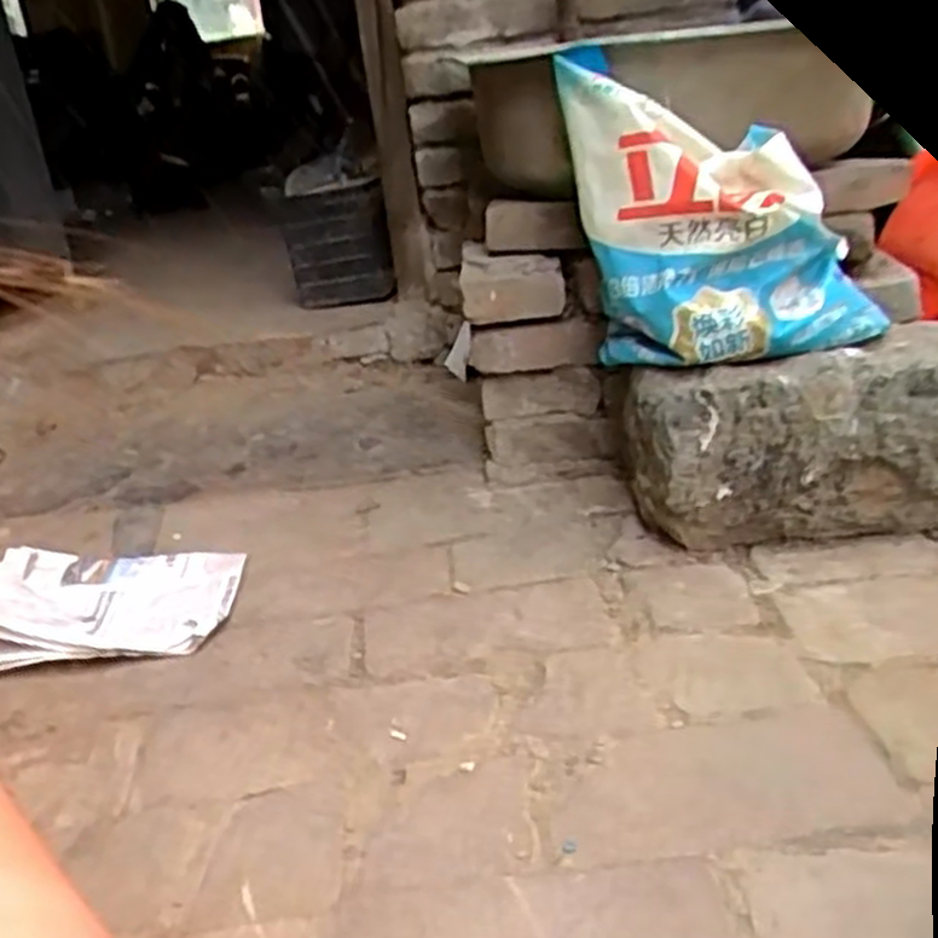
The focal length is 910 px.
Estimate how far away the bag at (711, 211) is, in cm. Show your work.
Opposite edges: (553, 57), (887, 328)
True span ≈ 39.8 cm
Apparent span = √((887 − 553)² + (328 − 57)²) = 430 px
Distance = focal length × true span ÷ apparent span = 910 × 39.8 ÷ 430 = 84.2 cm
